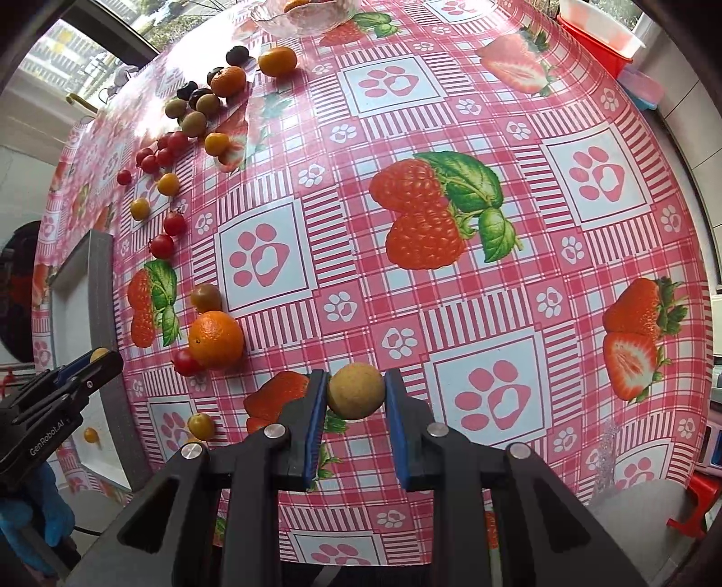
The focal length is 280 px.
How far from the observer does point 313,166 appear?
176mm

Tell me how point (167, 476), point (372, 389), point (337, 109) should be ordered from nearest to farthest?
point (167, 476), point (372, 389), point (337, 109)

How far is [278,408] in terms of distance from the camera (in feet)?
0.558

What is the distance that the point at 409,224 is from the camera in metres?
0.161

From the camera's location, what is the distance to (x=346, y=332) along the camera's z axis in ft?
0.543

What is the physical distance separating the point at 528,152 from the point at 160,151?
0.325 meters

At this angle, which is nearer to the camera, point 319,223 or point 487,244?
point 487,244

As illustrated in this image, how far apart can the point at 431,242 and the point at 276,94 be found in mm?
196

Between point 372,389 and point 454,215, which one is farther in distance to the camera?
point 454,215

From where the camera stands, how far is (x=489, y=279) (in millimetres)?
149

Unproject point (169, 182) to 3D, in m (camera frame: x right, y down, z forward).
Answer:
(-0.165, -0.112, 0.190)

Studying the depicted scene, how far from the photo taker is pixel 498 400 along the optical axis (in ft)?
0.470

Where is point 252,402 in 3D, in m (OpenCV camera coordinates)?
(-0.071, 0.066, 0.176)

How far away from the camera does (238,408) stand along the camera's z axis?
0.179 meters

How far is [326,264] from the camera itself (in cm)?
17.1

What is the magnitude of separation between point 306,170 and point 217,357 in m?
0.139

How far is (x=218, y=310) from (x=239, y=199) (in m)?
0.085
